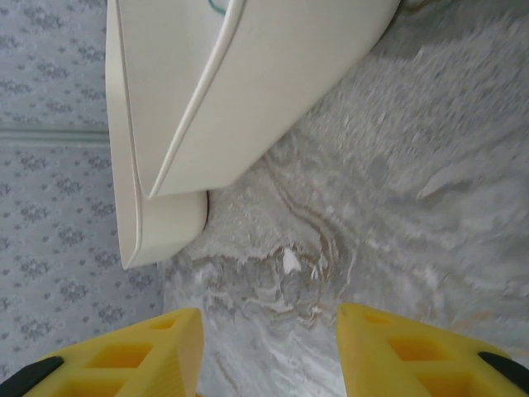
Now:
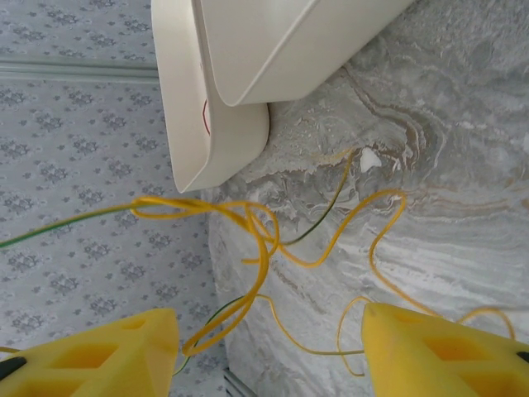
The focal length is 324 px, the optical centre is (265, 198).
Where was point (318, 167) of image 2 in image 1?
[248, 258]
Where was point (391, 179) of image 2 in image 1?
[310, 287]
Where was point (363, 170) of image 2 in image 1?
[286, 272]
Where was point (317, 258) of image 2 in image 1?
[252, 359]
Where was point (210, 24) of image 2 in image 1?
[136, 108]
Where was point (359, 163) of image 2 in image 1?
[282, 262]
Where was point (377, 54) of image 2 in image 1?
[290, 150]
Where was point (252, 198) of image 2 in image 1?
[197, 278]
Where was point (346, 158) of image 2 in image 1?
[271, 255]
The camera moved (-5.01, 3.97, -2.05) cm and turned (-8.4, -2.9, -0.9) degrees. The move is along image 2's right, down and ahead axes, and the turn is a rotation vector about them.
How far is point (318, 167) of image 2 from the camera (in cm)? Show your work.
In image 1: (248, 258)
Lens distortion: small
Without the rotation = (248, 258) rotated by (8.4, 2.9, 0.9) degrees = (264, 210)
Shift in x = 264 - 318 = -54 px
Pixels from centre = 264 - 265 = -1 px
Depth = (focal length * move right - pixels from centre * move ahead) / shift = (324 * (-5.01) - (-1) * (-2.05)) / (-54) = (-1623.24 - 2.05) / (-54) = -1625.29 / (-54) = 30.1 cm
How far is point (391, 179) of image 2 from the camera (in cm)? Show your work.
In image 1: (310, 287)
Lens distortion: small
Without the rotation = (310, 287) rotated by (8.4, 2.9, 0.9) degrees = (324, 239)
Shift in x = 324 - 391 = -67 px
Pixels from centre = 324 - 265 = 59 px
Depth = (focal length * move right - pixels from centre * move ahead) / shift = (324 * (-5.01) - 59 * (-2.05)) / (-67) = (-1623.24 - (-120.95)) / (-67) = -1502.29 / (-67) = 22.4 cm
